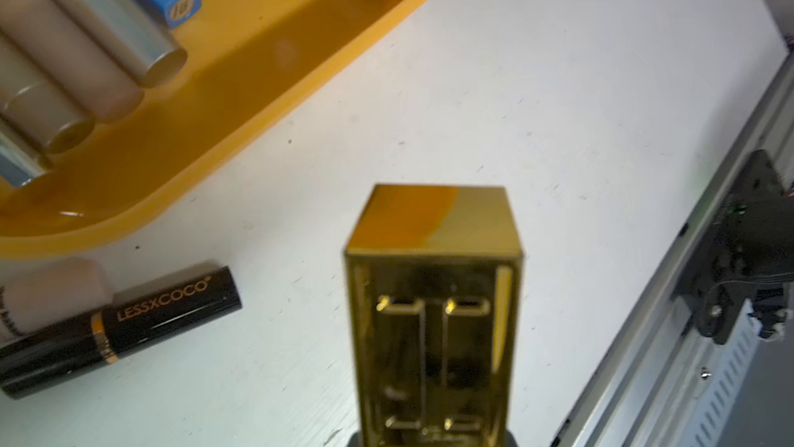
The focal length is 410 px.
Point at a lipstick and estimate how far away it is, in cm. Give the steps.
Position in the image: (73, 346)
Edge pixels: (106, 307), (124, 356)
Apparent size = sqrt((124 - 106)**2 + (356 - 307)**2) = 52 px
True size ~ 1.9 cm
Depth = focal length * true size / apparent size = 410 * 1.9 / 52 = 15.0 cm
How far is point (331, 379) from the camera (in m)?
0.21
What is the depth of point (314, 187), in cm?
21.8
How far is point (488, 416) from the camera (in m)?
0.07
